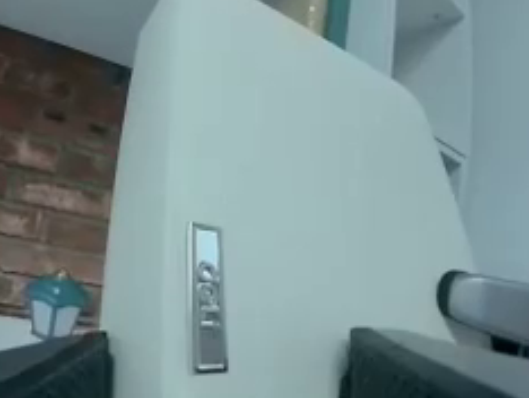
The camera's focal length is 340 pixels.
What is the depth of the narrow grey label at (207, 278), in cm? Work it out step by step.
Physical span ≈ 3.7 cm
Edge pixels: (206, 227), (209, 371)
Span in the image = √((209 - 206)² + (371 - 227)²) = 144 px
Distance = focal length × physical span / span in the image = 340 × 3.7 / 144 = 8.7 cm
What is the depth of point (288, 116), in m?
0.12
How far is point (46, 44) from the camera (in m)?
0.55
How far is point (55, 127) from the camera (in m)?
0.55
